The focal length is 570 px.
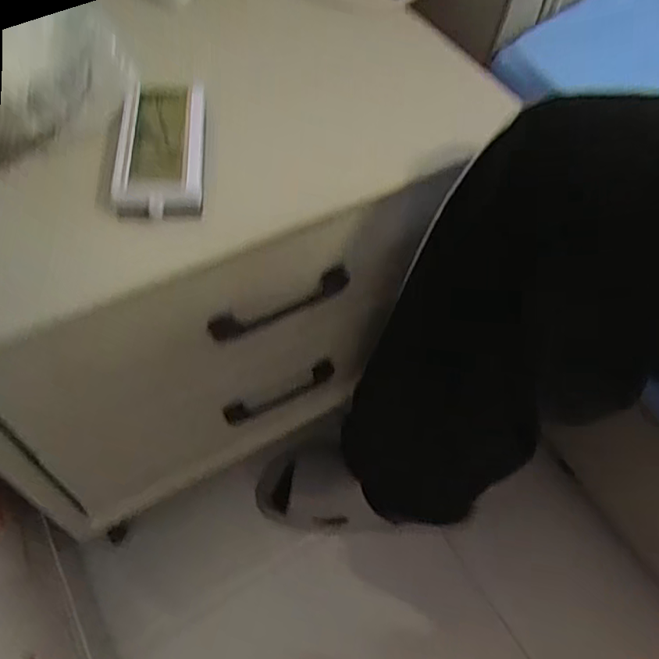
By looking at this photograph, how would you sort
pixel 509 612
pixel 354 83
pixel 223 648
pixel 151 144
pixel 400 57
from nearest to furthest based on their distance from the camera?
pixel 151 144 < pixel 400 57 < pixel 354 83 < pixel 509 612 < pixel 223 648

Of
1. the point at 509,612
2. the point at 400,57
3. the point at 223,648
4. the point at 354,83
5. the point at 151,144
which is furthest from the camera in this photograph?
the point at 223,648

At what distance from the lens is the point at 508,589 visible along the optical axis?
2.224 feet

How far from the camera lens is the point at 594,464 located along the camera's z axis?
2.014 ft

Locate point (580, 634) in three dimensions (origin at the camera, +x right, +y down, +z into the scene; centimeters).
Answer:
(28.2, 34.2, 64.3)

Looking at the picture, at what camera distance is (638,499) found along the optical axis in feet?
1.995

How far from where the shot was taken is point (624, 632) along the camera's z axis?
2.054 ft

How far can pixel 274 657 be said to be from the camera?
1.115m

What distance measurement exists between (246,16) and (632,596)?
0.738 metres

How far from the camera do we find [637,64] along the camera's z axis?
27.15 inches

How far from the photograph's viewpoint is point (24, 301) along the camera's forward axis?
423 millimetres

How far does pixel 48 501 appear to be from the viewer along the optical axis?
494mm

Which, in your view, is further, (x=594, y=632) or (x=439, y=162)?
(x=594, y=632)

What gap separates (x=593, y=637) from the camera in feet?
2.093

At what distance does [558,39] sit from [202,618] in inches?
43.17

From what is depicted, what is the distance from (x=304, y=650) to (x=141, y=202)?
1.049m

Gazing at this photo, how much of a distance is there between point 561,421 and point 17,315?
0.522 m

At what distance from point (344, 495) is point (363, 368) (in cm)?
17.9

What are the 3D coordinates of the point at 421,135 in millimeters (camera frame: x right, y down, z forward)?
(105, -223, 657)

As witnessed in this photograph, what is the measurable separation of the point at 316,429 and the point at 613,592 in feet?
1.299

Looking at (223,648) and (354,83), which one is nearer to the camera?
(354,83)

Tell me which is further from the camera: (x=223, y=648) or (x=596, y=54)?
(x=223, y=648)

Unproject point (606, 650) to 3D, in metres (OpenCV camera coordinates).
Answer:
(0.305, 0.354, 0.631)
